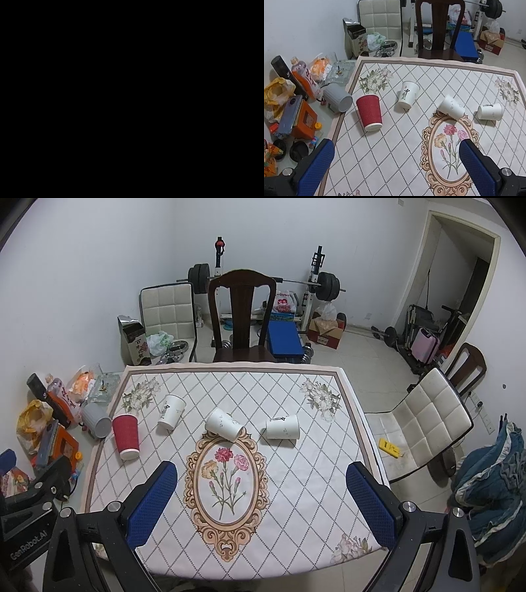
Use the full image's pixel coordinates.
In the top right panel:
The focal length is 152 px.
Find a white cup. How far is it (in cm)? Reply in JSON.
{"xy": [451, 107], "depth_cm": 50.2}
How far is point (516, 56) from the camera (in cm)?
188.9
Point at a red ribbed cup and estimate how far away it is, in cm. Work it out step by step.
Position in the image: (369, 113)
Opposite edges: (366, 94), (371, 131)
Size in pixels = sqrt((371 - 366)^2 + (131 - 94)^2) = 37 px
True size ≈ 12.8 cm
Distance = focal length * true size / size in pixels = 152 * 12.8 / 37 = 52.6 cm
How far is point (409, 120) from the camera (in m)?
0.544
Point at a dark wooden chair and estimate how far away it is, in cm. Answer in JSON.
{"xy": [438, 27], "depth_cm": 116.1}
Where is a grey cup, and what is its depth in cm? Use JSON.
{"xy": [338, 98], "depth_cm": 53.0}
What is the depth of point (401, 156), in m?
0.467
